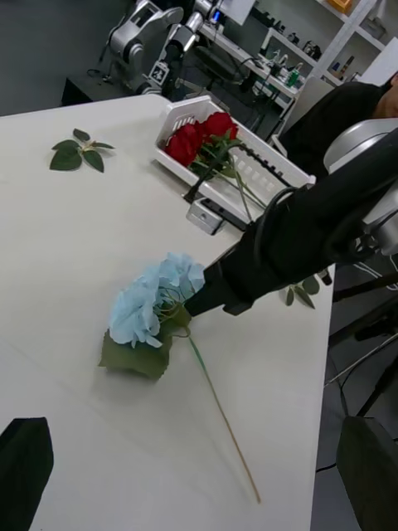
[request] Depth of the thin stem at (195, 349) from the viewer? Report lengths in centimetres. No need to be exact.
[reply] Estimated at 45 cm.
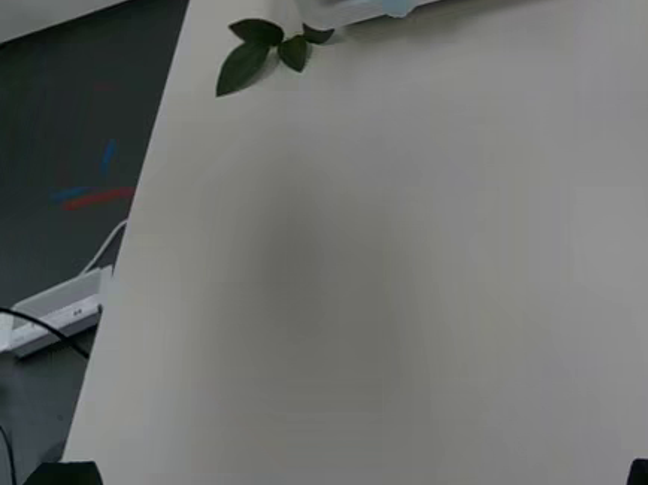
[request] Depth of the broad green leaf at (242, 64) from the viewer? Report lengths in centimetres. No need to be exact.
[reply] Estimated at 62 cm.
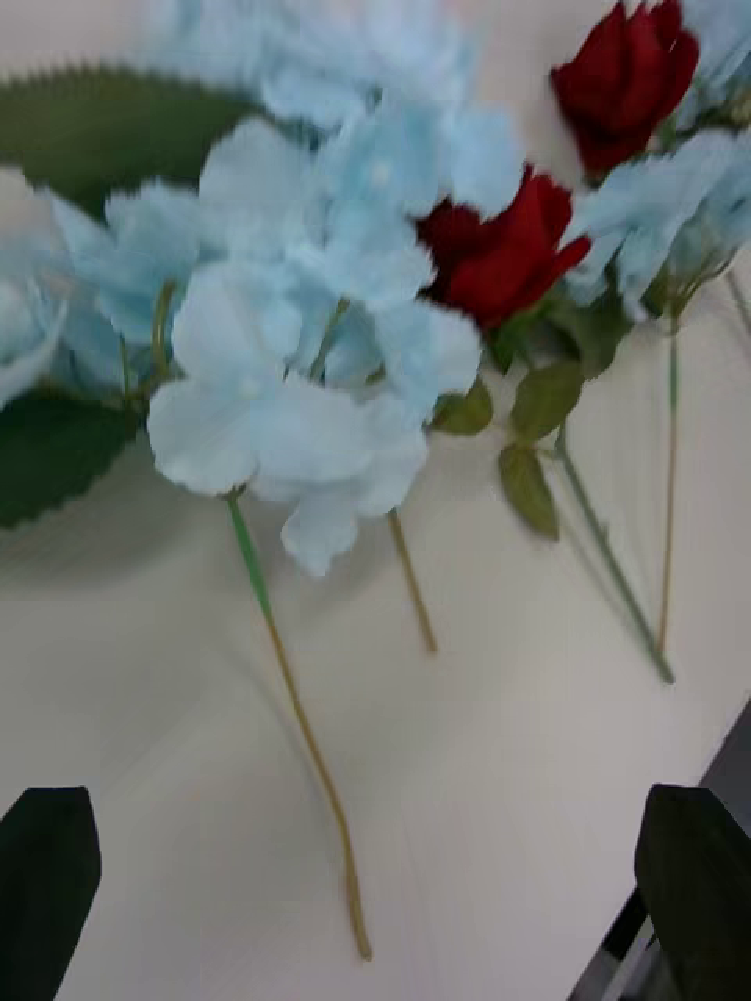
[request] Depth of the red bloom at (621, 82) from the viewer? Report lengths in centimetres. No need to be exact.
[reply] Estimated at 37 cm.
